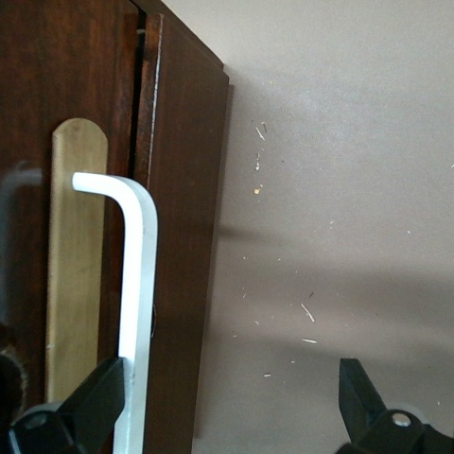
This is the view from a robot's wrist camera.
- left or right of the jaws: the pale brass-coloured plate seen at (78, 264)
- Left, judging by the image.
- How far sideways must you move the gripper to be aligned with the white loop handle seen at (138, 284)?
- Best guess: 3.4 centimeters to the left.
